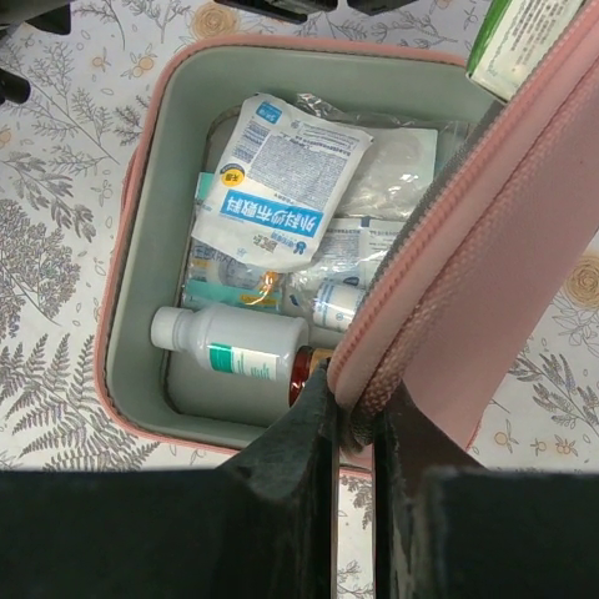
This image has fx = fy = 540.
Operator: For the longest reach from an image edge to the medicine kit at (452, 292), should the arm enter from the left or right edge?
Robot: left
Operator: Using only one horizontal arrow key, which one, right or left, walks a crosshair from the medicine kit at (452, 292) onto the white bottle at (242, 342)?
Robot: left
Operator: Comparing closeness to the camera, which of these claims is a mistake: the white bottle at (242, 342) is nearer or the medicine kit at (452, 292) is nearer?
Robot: the white bottle is nearer
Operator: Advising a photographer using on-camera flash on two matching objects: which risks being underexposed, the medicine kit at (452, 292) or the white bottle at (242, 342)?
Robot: the white bottle
